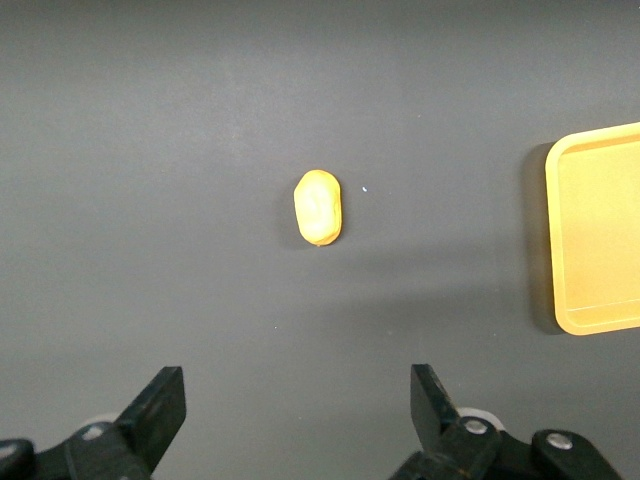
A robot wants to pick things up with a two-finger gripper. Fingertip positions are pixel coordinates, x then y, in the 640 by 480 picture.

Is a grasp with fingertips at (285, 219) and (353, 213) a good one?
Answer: Yes

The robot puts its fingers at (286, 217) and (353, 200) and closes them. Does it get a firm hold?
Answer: Yes

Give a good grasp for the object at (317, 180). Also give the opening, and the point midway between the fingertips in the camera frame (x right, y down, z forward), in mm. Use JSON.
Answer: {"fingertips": [[289, 212], [349, 203]], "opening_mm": 76, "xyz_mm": [-5, -46, 486]}

